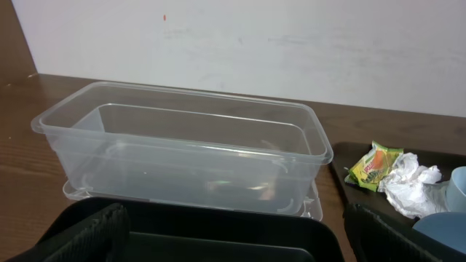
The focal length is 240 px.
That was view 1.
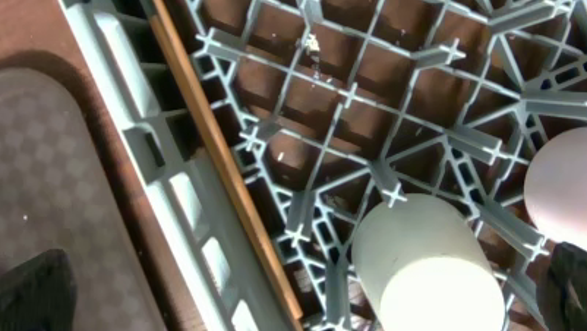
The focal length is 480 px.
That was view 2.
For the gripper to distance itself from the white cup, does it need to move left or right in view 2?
left
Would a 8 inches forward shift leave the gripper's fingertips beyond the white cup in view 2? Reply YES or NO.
YES
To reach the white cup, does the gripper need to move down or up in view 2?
down
